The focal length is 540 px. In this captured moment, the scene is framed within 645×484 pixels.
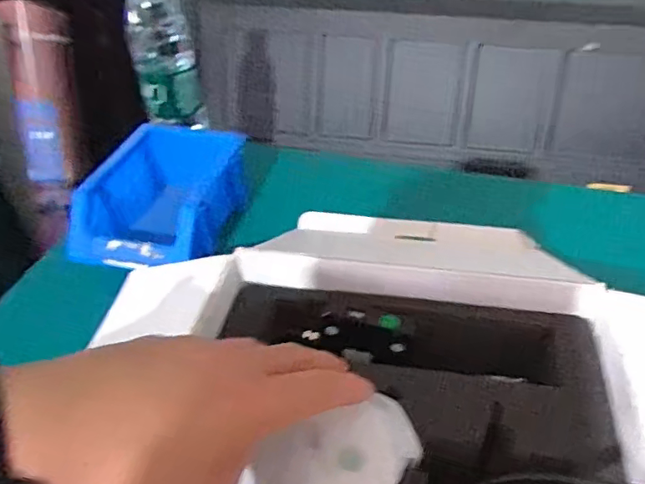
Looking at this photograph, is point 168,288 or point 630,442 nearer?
point 630,442

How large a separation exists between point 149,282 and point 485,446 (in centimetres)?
26.2

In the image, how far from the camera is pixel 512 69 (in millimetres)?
891

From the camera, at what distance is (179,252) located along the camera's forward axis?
533mm

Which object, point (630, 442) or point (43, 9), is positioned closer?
point (630, 442)

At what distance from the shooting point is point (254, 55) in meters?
1.040

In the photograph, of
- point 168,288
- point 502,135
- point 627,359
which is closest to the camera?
point 627,359

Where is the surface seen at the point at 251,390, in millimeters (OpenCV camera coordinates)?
(-33, 71, 252)

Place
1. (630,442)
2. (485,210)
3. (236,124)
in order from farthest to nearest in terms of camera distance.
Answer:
(236,124) → (485,210) → (630,442)

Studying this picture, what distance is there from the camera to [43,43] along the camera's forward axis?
1.398m

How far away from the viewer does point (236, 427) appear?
239mm

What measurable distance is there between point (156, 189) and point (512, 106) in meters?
0.585

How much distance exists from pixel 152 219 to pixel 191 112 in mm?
154

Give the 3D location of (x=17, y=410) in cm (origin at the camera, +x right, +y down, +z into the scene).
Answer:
(-10.3, 5.8, 18.6)

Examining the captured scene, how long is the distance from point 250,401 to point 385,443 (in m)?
0.093

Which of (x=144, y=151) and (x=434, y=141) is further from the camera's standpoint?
(x=434, y=141)

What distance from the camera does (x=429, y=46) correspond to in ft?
2.957

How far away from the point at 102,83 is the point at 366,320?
1.423 meters

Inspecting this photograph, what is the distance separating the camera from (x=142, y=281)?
41.4cm

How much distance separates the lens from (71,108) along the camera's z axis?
149.3 cm

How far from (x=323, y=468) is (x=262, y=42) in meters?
0.879

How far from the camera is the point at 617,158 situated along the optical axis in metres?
0.896

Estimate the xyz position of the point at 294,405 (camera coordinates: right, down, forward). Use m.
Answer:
(-0.014, 0.084, 0.269)
